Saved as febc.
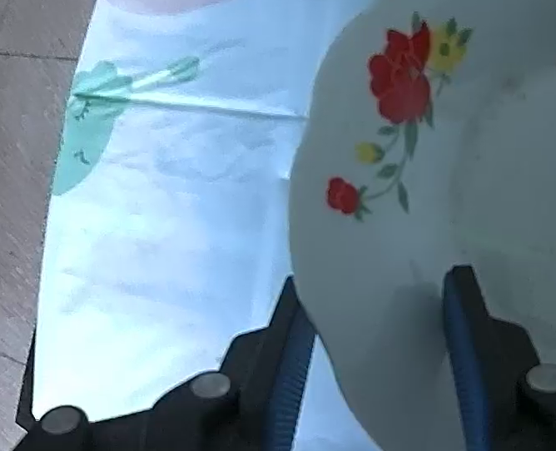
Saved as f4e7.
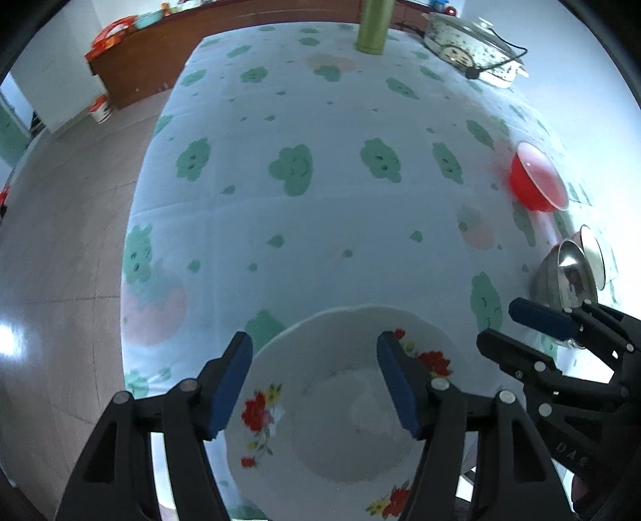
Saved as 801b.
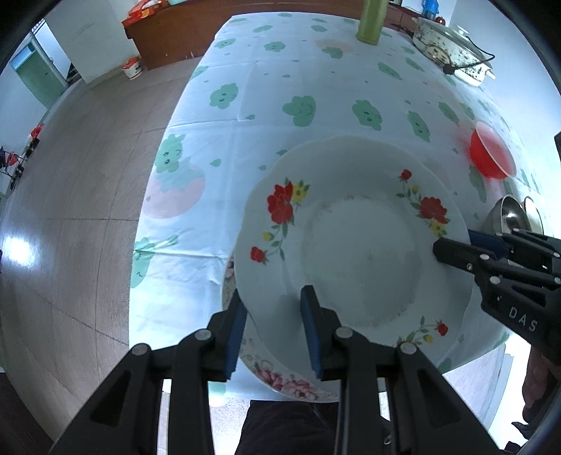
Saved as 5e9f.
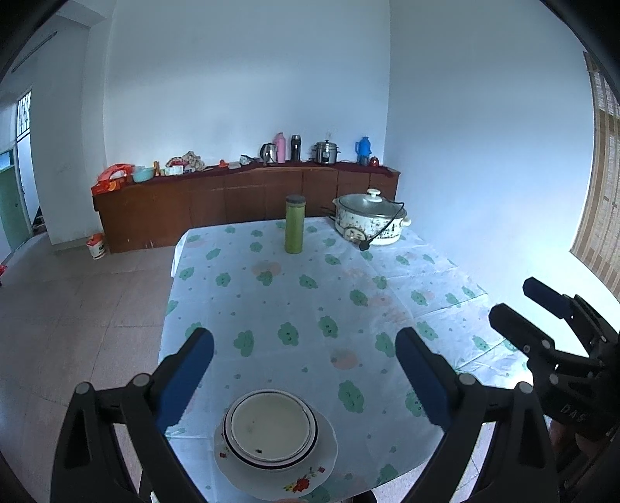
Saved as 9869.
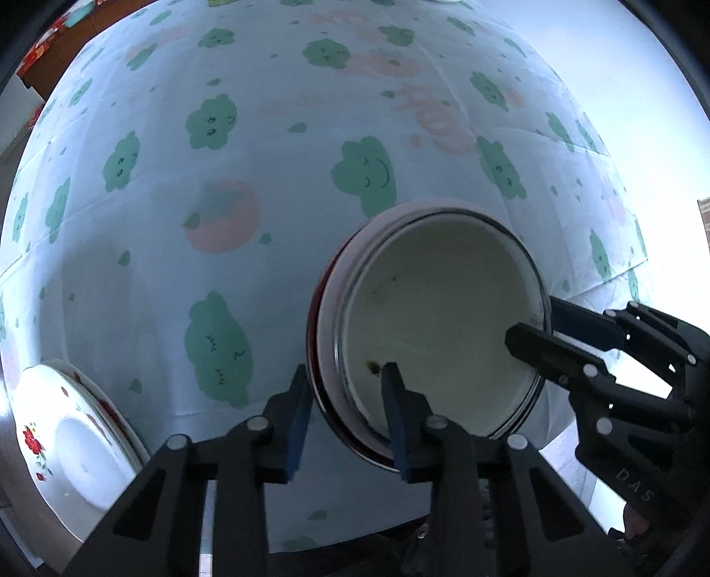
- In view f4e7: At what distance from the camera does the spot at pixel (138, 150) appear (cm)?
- ~128.2cm
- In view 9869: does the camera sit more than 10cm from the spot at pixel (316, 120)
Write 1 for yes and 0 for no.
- 1
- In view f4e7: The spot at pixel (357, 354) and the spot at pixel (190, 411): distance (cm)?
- ~12.6cm
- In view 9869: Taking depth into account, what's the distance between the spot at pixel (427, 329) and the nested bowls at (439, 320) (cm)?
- ~0.9cm
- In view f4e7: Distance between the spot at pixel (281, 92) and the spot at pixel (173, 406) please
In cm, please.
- ~36.9cm
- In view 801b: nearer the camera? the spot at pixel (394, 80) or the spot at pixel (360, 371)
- the spot at pixel (360, 371)
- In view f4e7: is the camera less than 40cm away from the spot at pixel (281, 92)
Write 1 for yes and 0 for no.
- 1
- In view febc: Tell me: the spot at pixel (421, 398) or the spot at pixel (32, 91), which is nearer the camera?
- the spot at pixel (421, 398)
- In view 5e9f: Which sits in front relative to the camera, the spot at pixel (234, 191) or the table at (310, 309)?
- the table at (310, 309)
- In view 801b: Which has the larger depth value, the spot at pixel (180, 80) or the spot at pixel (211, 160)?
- the spot at pixel (180, 80)
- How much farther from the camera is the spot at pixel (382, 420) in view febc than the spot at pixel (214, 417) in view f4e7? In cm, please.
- 4.3cm
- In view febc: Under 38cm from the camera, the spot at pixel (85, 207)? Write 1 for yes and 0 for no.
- 1
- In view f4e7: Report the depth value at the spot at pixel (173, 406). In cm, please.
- ~6.1cm
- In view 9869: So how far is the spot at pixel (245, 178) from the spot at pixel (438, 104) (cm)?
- ~18.2cm
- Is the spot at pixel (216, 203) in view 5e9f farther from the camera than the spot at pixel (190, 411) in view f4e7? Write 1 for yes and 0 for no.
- 1
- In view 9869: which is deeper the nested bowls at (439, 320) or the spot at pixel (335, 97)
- the spot at pixel (335, 97)
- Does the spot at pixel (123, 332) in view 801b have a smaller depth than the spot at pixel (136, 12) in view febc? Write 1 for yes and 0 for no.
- 0
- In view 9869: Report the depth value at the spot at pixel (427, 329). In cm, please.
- ~14.6cm
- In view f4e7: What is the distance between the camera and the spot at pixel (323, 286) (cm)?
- ~20.1cm
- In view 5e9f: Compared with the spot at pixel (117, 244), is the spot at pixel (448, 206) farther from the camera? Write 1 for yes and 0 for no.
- 0
